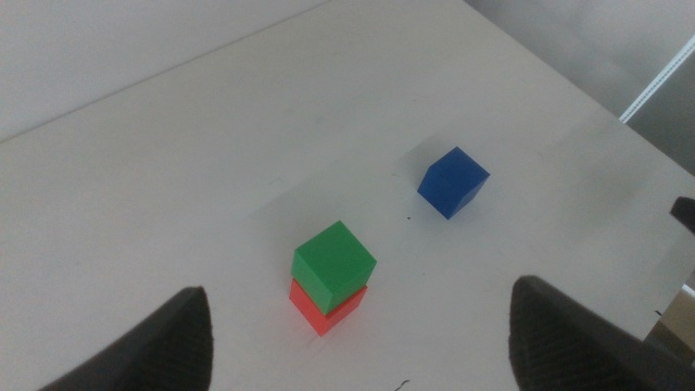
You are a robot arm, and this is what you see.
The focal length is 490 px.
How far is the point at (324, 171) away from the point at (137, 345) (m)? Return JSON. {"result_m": 0.533}
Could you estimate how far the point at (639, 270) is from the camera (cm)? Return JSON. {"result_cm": 56.2}
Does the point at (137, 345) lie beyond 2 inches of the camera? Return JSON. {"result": true}
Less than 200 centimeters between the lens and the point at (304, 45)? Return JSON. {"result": true}
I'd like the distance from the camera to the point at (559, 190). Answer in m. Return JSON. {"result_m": 0.616}
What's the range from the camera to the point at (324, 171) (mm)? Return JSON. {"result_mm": 619}
